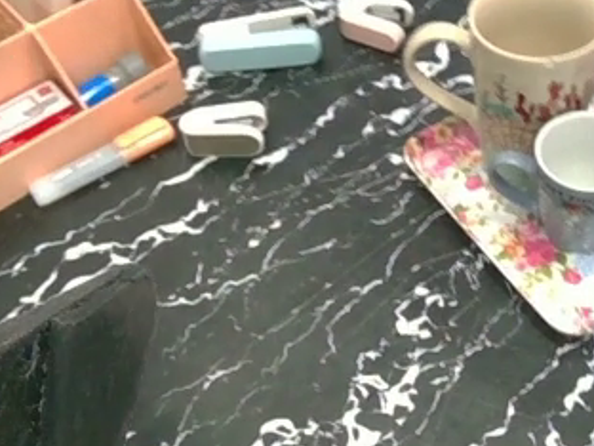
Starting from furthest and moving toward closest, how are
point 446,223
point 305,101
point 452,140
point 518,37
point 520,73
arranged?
point 305,101, point 452,140, point 446,223, point 518,37, point 520,73

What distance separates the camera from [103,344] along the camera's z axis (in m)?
0.134

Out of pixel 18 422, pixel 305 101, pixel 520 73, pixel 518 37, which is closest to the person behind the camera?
pixel 18 422

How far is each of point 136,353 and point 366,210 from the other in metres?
0.482

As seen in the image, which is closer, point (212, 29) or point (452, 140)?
point (452, 140)

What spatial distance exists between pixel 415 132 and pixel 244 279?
186 millimetres

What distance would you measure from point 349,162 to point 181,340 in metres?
0.189

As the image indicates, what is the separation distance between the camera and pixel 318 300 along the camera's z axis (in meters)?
0.584

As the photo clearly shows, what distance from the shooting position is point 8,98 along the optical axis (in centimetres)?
69.5

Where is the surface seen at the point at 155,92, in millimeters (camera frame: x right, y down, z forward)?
(-114, -108, 703)

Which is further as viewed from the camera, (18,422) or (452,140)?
(452,140)

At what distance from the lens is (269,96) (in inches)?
28.24

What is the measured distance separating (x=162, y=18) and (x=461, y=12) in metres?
0.284

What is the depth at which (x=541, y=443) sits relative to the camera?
0.495 meters

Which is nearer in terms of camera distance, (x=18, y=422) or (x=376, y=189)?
(x=18, y=422)

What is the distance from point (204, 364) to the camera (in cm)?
56.8

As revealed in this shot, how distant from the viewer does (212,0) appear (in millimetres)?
811

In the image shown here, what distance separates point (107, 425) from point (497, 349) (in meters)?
0.435

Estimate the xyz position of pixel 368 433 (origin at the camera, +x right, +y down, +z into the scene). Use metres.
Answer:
(0.046, 0.131, 0.519)

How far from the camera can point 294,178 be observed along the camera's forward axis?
25.84 inches

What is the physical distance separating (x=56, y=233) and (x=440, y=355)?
0.308 m

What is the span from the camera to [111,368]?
0.137 meters

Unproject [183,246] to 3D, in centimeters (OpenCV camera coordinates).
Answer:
(-8.1, 1.7, 63.2)
